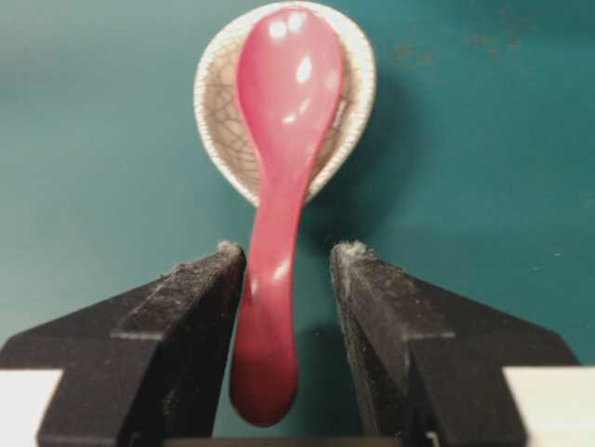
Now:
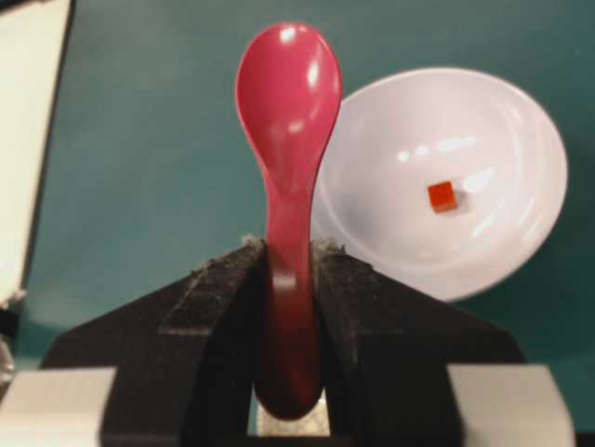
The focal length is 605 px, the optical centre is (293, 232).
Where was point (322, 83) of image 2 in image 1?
moved
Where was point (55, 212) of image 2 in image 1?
out of view
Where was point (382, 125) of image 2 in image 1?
out of view
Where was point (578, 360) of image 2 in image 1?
out of view
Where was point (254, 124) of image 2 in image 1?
moved
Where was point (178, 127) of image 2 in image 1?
out of view
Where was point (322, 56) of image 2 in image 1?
moved
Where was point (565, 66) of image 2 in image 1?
out of view
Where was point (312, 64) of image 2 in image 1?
moved
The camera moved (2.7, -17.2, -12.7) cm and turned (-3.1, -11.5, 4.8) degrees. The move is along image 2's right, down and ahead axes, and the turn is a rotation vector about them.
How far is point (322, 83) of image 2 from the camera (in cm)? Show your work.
Same point in image 1: it moved, so can't triangulate
Estimated depth ≈ 17.1 cm
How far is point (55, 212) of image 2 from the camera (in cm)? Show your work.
Same point in image 1: out of view, so can't triangulate
Estimated depth ≈ 51.8 cm
